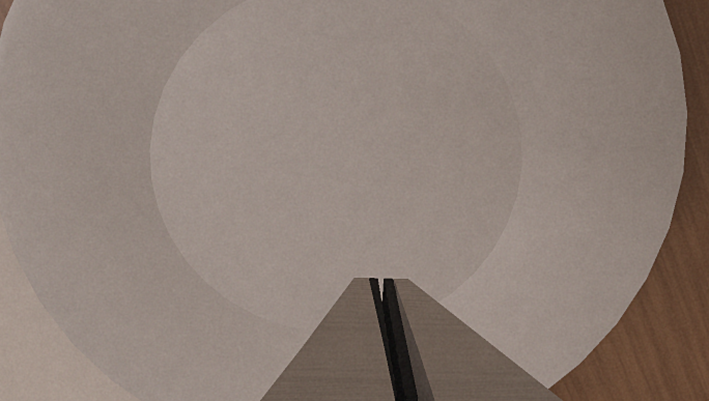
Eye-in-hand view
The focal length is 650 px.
[INFO] point (608, 5)-point (305, 294) closer to camera: Point (608, 5)
[INFO] straight-line distance the plate seen at (331, 150) to point (408, 182): 28 mm
[INFO] depth to point (408, 182): 217 mm
[INFO] camera-to-plate seen at (331, 150) distance: 212 mm
[INFO] point (583, 193) z-depth: 213 mm
[INFO] point (681, 44) camera depth: 208 mm
[INFO] point (109, 215) depth from viewpoint: 211 mm
[INFO] point (544, 359) camera range: 230 mm
